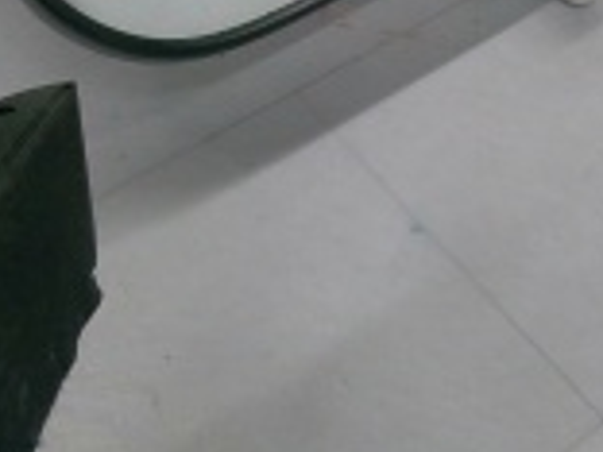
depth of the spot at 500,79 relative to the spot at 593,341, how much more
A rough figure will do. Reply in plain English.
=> Depth difference is 3 centimetres.
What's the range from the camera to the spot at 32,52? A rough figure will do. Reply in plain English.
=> Looks like 19 centimetres.
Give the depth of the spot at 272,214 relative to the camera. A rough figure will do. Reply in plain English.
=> Estimated at 17 centimetres.
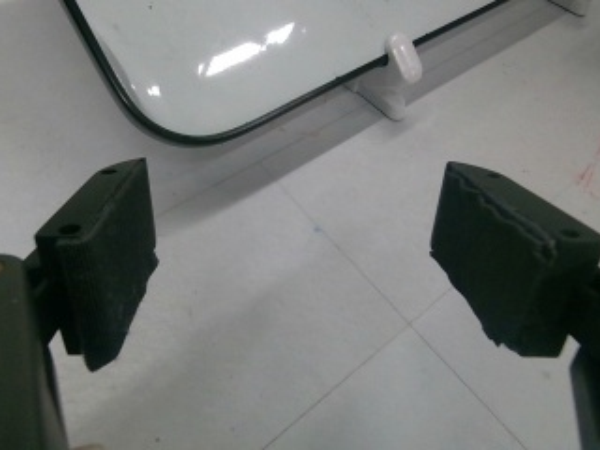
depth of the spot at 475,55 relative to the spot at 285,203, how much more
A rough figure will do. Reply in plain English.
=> Depth difference is 7 centimetres.
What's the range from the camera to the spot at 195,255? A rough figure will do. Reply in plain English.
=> Looks like 15 centimetres.
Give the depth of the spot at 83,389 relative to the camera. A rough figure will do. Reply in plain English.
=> Estimated at 12 centimetres.
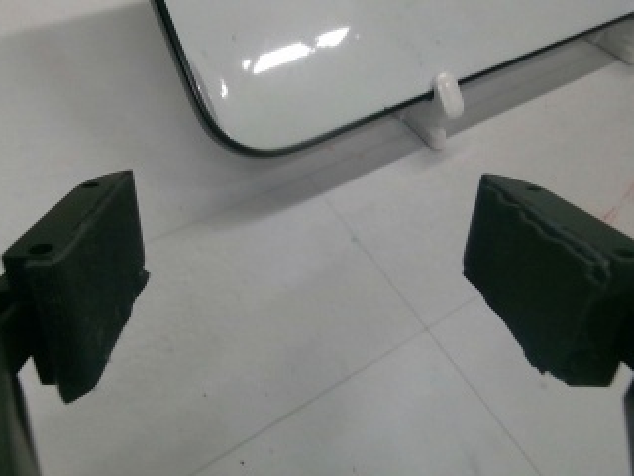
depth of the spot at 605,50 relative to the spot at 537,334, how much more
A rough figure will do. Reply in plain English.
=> Depth difference is 22 centimetres.
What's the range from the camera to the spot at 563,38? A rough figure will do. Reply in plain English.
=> Looks like 25 centimetres.
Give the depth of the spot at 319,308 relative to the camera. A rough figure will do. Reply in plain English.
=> Estimated at 18 centimetres.
